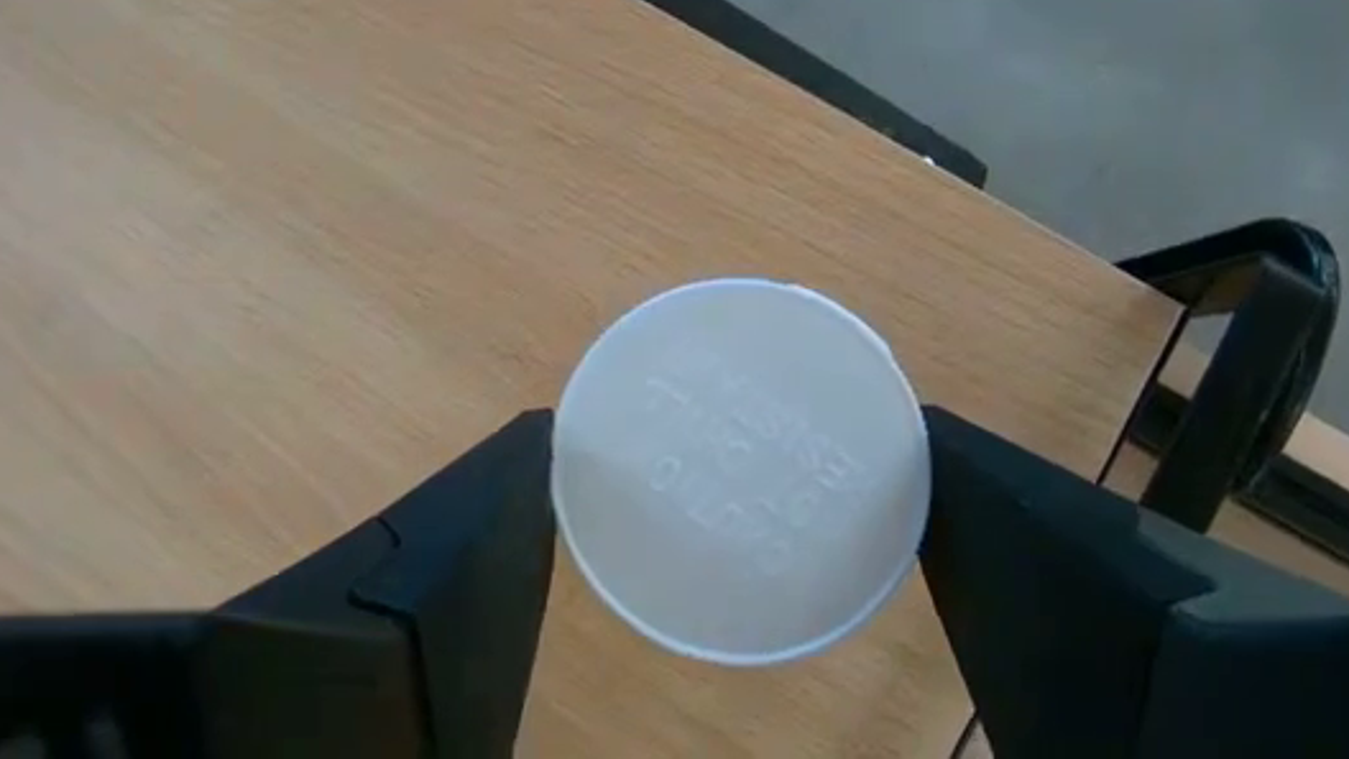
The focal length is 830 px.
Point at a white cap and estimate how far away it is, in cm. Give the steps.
Position in the image: (739, 479)
Edge pixels: (740, 279), (740, 663)
Size in the image = 663 - 279 = 384 px
Actual size: about 4.3 cm
Distance from the camera = focal length * actual size / size in the image = 830 * 4.3 / 384 = 9.3 cm
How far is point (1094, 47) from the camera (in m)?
1.170
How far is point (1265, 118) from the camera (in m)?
1.158
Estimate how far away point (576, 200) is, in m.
0.172
